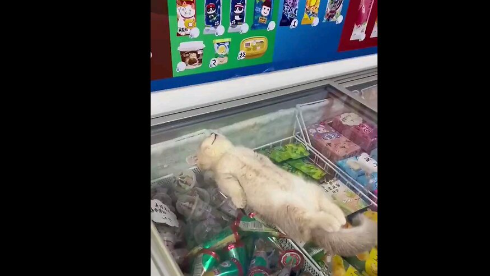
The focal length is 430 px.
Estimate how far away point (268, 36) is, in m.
1.37
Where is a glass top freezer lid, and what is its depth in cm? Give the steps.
Pixel: (247, 122)
Endpoints: (150, 145), (359, 100)
Span in the image = sqrt((359 - 150)^2 + (145 - 100)^2) = 214 px
Real span: about 66.2 cm
Distance = focal length * real span / span in the image = 430 * 66.2 / 214 = 133.0 cm
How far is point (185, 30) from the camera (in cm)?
119.8
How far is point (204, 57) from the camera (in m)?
1.28
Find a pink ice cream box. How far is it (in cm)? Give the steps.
Pixel: (331, 142)
Endpoints: (307, 129), (355, 155)
Span in the image = sqrt((355 - 307)^2 + (155 - 129)^2) = 55 px
Real span: about 17.5 cm
Distance = focal length * real span / span in the image = 430 * 17.5 / 55 = 136.8 cm
